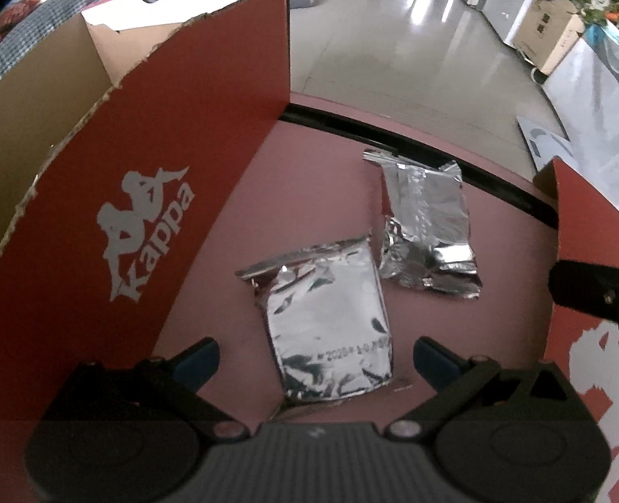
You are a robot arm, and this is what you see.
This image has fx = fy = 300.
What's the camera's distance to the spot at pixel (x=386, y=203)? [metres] I'd estimate 0.160 m.
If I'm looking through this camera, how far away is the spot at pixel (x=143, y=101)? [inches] Approximately 3.2 in.
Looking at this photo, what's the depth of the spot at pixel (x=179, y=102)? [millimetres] The spot at pixel (x=179, y=102) sits about 100 mm away.
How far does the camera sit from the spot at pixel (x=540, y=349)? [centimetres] I'd say 14.9 cm.
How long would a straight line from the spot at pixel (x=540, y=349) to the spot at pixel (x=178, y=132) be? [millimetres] The distance is about 243 mm.
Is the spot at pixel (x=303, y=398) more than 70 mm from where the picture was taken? yes
